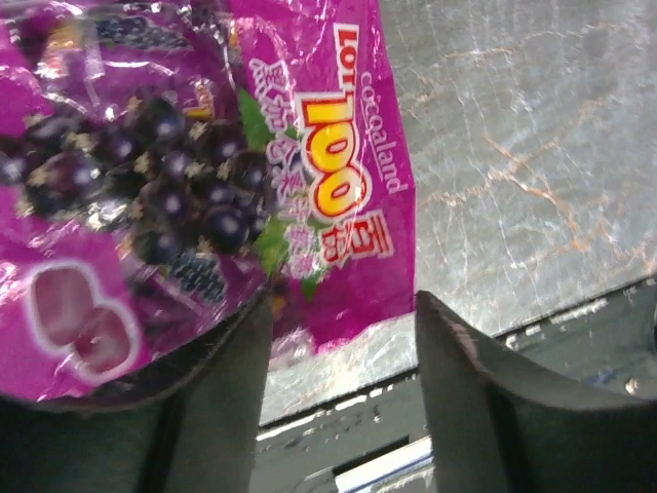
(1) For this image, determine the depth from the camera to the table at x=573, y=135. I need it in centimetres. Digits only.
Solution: 23.9
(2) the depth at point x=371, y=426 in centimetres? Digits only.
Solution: 24.8
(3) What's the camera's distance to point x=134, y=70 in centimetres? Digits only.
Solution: 11.7
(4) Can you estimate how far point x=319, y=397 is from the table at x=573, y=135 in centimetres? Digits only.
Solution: 19.9
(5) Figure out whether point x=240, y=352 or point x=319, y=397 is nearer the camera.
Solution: point x=240, y=352
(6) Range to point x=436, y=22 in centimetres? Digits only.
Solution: 19.7
